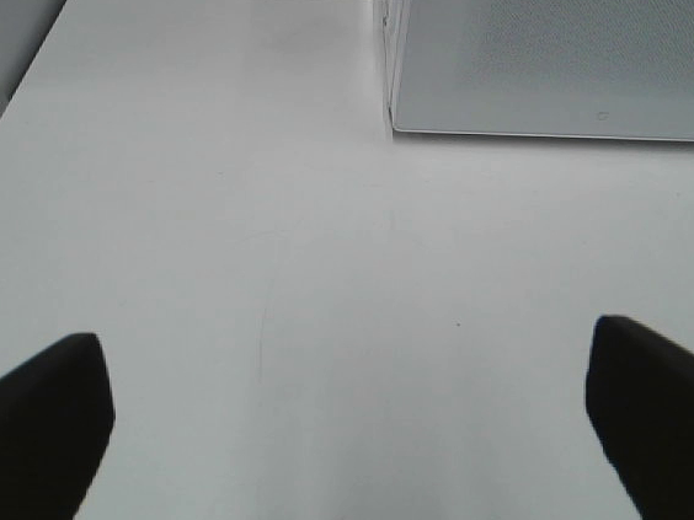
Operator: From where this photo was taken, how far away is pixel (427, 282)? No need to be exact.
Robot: Approximately 45 cm.
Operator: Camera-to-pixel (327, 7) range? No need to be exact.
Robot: Approximately 66 cm.
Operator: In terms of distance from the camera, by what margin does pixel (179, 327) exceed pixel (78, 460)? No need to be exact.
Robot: Approximately 30 cm.
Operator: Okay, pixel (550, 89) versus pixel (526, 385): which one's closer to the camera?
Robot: Pixel (526, 385).
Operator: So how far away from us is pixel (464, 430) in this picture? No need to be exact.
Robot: Approximately 38 cm.
